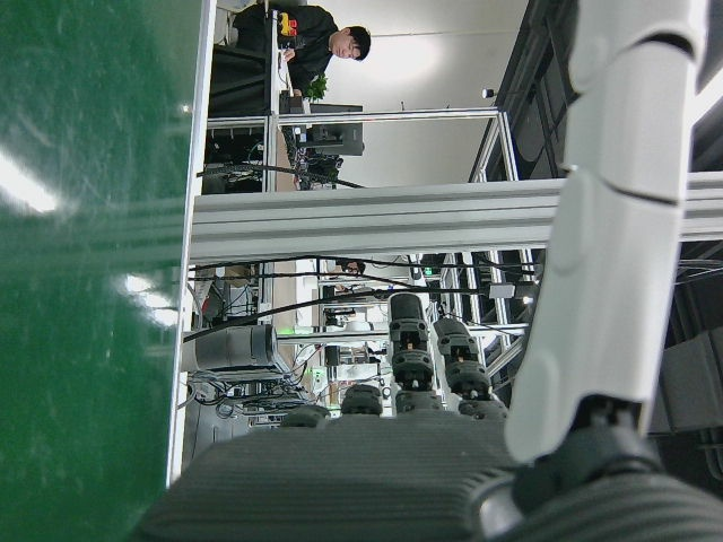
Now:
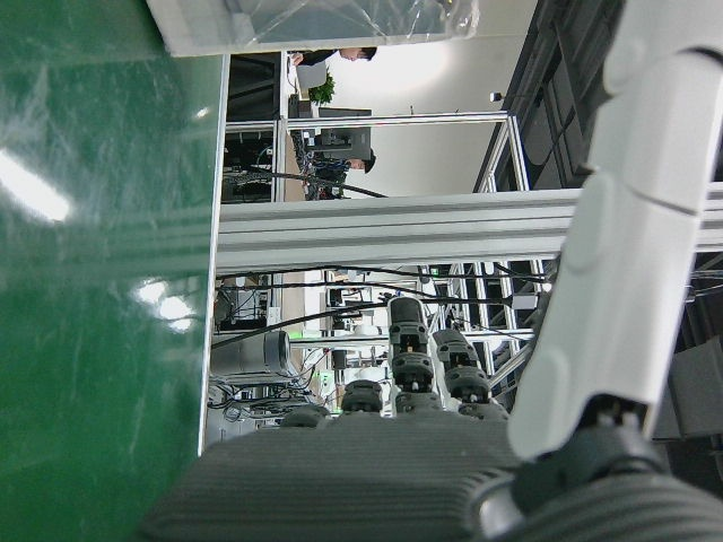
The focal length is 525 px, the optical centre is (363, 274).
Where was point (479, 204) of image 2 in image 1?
[469, 194]
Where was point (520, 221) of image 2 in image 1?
[509, 211]
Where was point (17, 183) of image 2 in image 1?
out of view
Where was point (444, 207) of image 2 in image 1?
[433, 196]
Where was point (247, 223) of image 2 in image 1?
[235, 212]
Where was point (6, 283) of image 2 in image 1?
out of view
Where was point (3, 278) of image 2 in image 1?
out of view
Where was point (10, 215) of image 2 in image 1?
out of view
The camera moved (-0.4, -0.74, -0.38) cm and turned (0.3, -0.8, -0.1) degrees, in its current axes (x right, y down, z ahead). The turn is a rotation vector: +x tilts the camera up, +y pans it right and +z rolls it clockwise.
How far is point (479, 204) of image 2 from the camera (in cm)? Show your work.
Same point in image 1: (469, 194)
Lens distortion: small
Without the rotation = (469, 194) rotated by (-0.3, 0.8, 0.1) degrees = (477, 197)
Shift in y = 197 - 204 = -7 px, too small to triangulate
Depth ~ 50.4 cm
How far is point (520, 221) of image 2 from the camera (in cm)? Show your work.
Same point in image 1: (509, 211)
Lens distortion: small
Without the rotation = (509, 211) rotated by (-0.3, 0.8, 0.1) degrees = (517, 214)
Shift in y = 214 - 221 = -7 px, too small to triangulate
Depth ~ 49.9 cm
